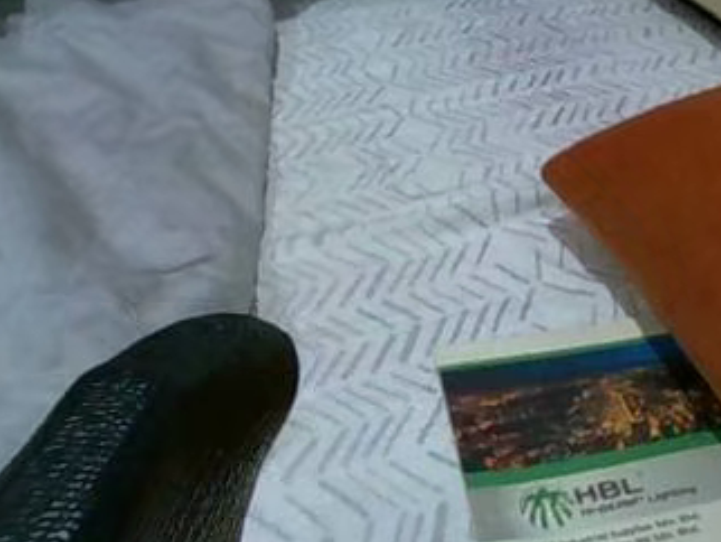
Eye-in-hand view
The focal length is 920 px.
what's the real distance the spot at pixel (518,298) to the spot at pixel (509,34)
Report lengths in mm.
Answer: Measured in 3D, the distance from the spot at pixel (518,298) to the spot at pixel (509,34) is 414 mm.
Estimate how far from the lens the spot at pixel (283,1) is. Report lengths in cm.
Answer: The distance from the camera to the spot at pixel (283,1) is 105.6 cm.
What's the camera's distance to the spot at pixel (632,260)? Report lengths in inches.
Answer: Looking through the camera, the spot at pixel (632,260) is about 20.0 in away.
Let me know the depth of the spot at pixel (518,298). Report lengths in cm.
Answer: From where the picture was taken, the spot at pixel (518,298) is about 58.4 cm away.
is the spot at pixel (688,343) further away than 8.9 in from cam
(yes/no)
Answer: Yes
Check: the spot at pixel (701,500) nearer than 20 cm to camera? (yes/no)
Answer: No
